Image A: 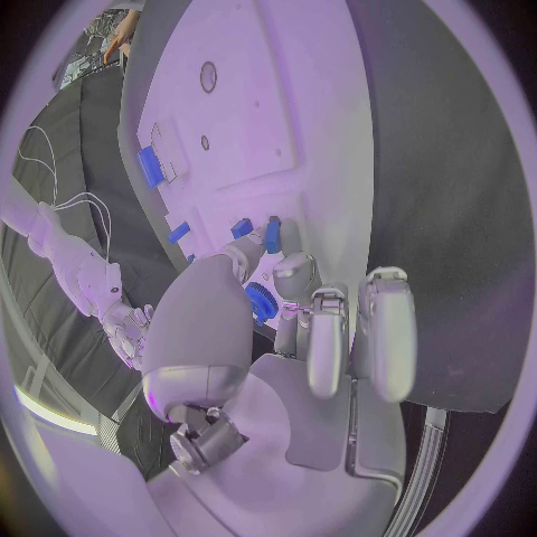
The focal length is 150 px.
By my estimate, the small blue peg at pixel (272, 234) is 11.8cm from the camera.
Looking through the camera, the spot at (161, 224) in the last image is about 42.4cm away.
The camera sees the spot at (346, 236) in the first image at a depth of 10.4cm.
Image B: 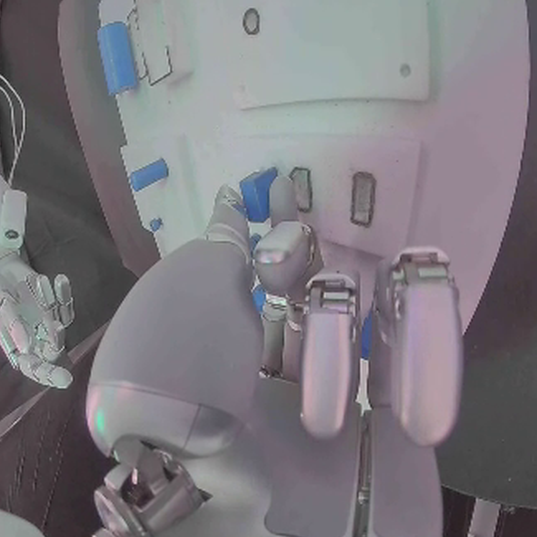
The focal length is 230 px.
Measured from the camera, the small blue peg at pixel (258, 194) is 11.8cm away.
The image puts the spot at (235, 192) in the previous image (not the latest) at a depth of 14.5cm.
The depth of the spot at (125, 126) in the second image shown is 24.1cm.
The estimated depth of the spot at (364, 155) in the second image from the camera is 10.1cm.
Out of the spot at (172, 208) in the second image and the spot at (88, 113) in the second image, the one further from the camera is the spot at (88, 113) in the second image.
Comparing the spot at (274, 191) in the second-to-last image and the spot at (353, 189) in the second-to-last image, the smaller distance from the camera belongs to the spot at (353, 189) in the second-to-last image.
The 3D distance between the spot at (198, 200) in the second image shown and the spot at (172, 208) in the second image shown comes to 4.1cm.
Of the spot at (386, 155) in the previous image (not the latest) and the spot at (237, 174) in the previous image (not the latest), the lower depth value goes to the spot at (386, 155) in the previous image (not the latest).
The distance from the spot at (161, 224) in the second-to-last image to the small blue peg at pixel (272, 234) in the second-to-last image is 49.2cm.
